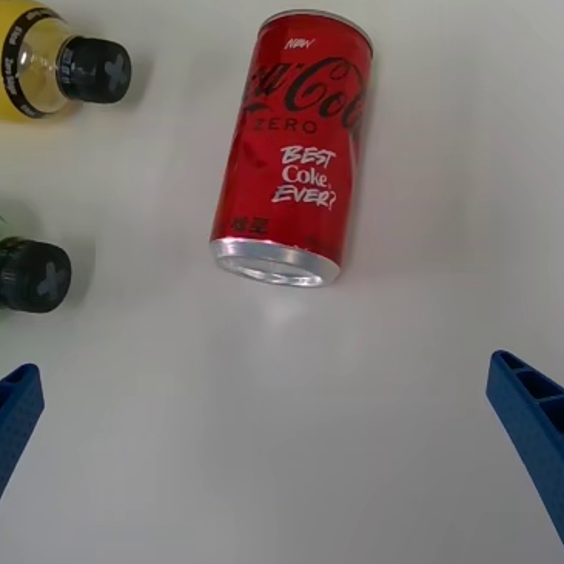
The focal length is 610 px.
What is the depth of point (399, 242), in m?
0.26
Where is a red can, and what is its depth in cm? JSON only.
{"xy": [287, 190], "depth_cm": 22.1}
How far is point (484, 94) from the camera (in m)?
0.27
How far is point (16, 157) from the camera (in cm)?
33.1
